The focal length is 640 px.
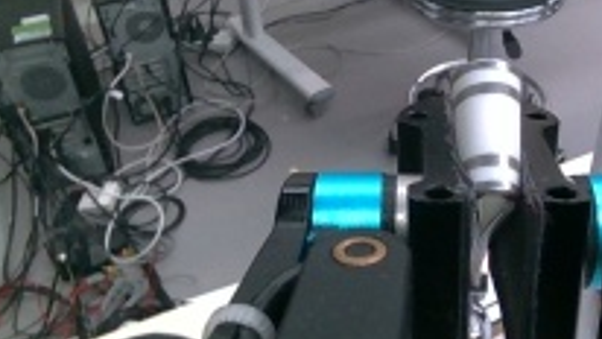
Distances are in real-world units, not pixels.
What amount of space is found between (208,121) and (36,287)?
21.04 inches

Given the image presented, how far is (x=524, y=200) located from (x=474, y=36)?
1.220 m

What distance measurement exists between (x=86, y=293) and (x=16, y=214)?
321mm

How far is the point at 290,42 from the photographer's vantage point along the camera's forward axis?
6.333ft

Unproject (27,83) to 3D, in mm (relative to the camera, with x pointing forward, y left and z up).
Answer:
(1358, 533, 175)

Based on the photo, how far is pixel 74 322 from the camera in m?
1.208

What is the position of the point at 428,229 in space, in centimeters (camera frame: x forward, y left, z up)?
(8.2, -1.7, -0.8)

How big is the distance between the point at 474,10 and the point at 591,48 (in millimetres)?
873

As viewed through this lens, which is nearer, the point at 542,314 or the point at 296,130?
the point at 542,314

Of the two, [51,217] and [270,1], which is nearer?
[51,217]

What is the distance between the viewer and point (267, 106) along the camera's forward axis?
1.681m

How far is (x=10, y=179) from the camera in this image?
153.9 cm

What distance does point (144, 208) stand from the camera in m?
1.402

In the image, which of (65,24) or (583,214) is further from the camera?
(65,24)

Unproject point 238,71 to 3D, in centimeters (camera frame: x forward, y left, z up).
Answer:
(182.5, 16.9, 27.7)

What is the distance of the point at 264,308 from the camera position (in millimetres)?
74

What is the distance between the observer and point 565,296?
0.080 metres

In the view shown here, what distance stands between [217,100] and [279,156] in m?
0.281

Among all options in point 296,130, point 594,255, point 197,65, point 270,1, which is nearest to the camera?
point 594,255

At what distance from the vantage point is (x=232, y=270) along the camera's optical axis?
4.186ft

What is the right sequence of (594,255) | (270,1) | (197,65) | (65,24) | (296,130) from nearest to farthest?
(594,255)
(65,24)
(296,130)
(197,65)
(270,1)

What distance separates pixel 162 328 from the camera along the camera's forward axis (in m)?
0.412
